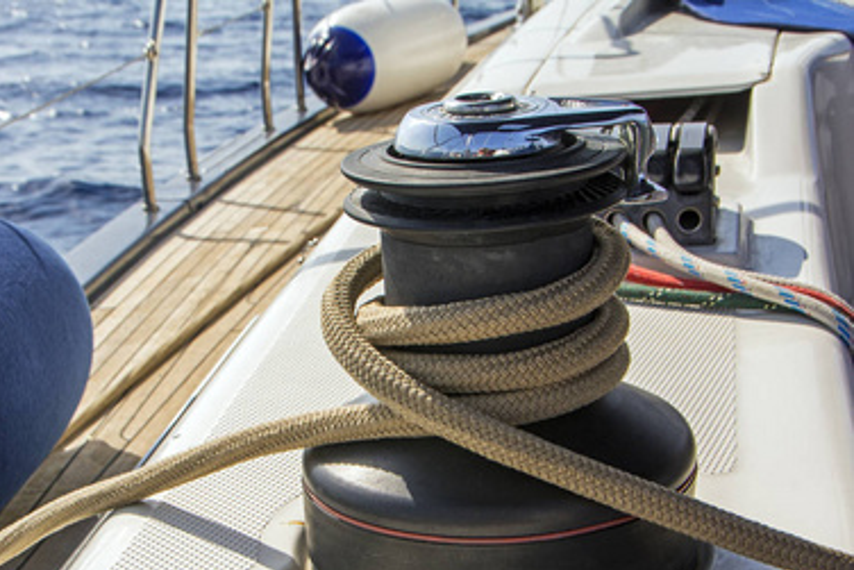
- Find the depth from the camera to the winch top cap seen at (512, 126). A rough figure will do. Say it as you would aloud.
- Seven hundred sixty-six millimetres.
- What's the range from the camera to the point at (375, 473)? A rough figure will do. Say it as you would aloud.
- Seven hundred ninety millimetres.
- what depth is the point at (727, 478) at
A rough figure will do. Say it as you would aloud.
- Eight hundred ninety-three millimetres.
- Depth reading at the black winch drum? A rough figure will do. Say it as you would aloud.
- Seven hundred sixty-nine millimetres.
